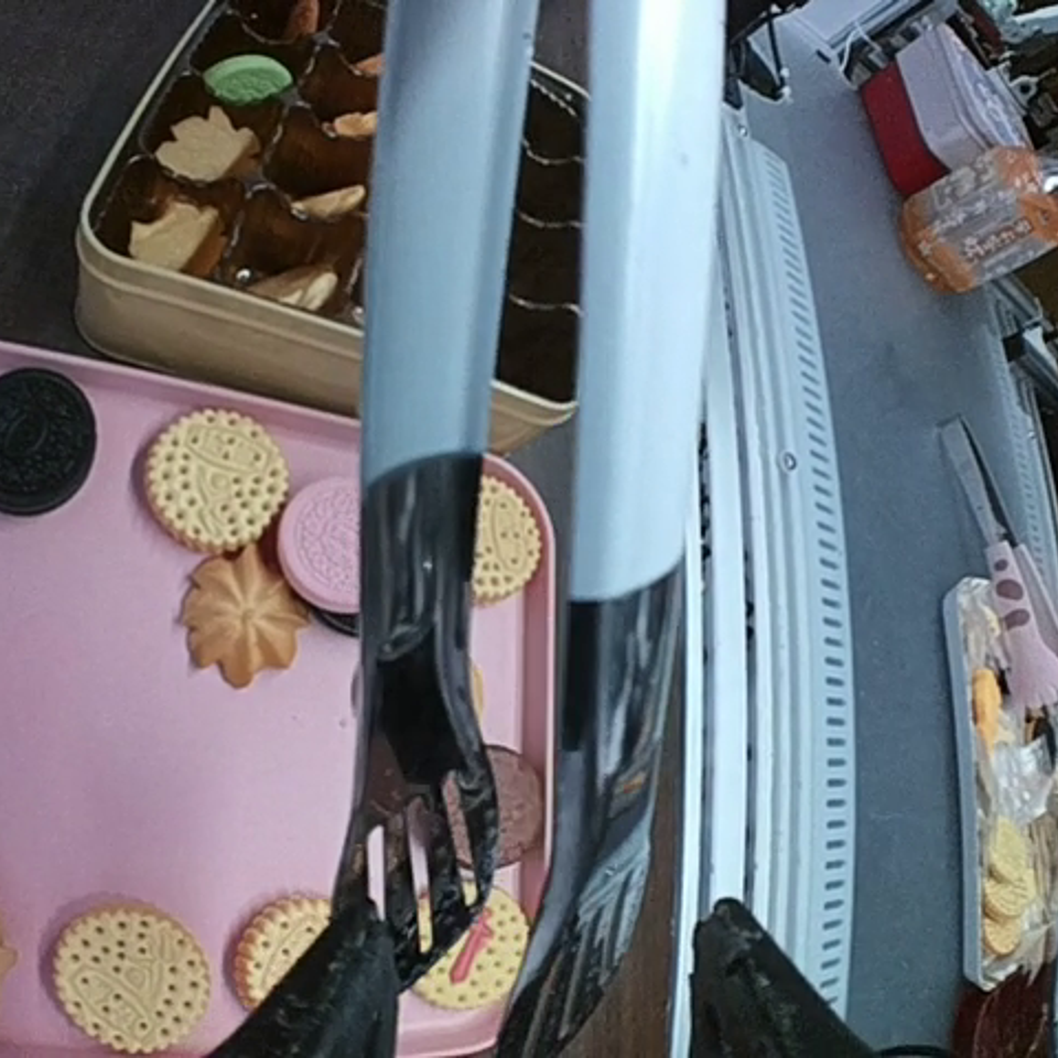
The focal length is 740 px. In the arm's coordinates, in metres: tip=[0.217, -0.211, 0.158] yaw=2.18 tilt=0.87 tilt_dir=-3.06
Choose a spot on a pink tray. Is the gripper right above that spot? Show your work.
Pink tray: pixel (25, 743)
Going straight down, the gripper lands at: (300, 835)
Error right in the image ~ -0.089 m
Error up in the image ~ 0.021 m
Image right, in the arm's axes = (cos(yaw), sin(yaw)) = (cos(2.18), sin(2.18)) = (-0.572, 0.820)
Image up, in the arm's axes = (-sin(yaw), cos(yaw)) = (-0.820, -0.572)
Move = error right * image right + error up * image up = -0.089 * (-0.572, 0.820) + 0.021 * (-0.820, -0.572) = (0.034, -0.085) m
Target = tip + move = (0.217, -0.211) + (0.034, -0.085) = (0.251, -0.296) m
Length of the move = sqrt(0.034**2 + (-0.085)**2) = 0.092 m
Lined up (within 0.02 m)? 0.092 >= 0.02, so no
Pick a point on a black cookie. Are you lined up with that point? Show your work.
Black cookie: pixel (29, 424)
Going straight down, the gripper lands at: (300, 835)
Error right in the image ~ -0.102 m
Error up in the image ~ 0.115 m
Image right, in the arm's axes = (cos(yaw), sin(yaw)) = (cos(2.18), sin(2.18)) = (-0.572, 0.820)
Image up, in the arm's axes = (-sin(yaw), cos(yaw)) = (-0.820, -0.572)
Move = error right * image right + error up * image up = -0.102 * (-0.572, 0.820) + 0.115 * (-0.820, -0.572) = (-0.036, -0.149) m
Target = tip + move = (0.217, -0.211) + (-0.036, -0.149) = (0.181, -0.360) m
Length of the move = sqrt((-0.036)**2 + (-0.149)**2) = 0.153 m
Lined up (within 0.02 m)? 0.153 >= 0.02, so no
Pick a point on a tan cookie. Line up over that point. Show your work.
Tan cookie: pixel (217, 472)
Going straight down, the gripper lands at: (300, 835)
Error right in the image ~ -0.039 m
Error up in the image ~ 0.112 m
Image right, in the arm's axes = (cos(yaw), sin(yaw)) = (cos(2.18), sin(2.18)) = (-0.572, 0.820)
Image up, in the arm's axes = (-sin(yaw), cos(yaw)) = (-0.820, -0.572)
Move = error right * image right + error up * image up = -0.039 * (-0.572, 0.820) + 0.112 * (-0.820, -0.572) = (-0.070, -0.096) m
Target = tip + move = (0.217, -0.211) + (-0.070, -0.096) = (0.147, -0.307) m
Length of the move = sqrt((-0.070)**2 + (-0.096)**2) = 0.119 m
Lined up before the move (within 0.02 m)? 0.119 >= 0.02, so no
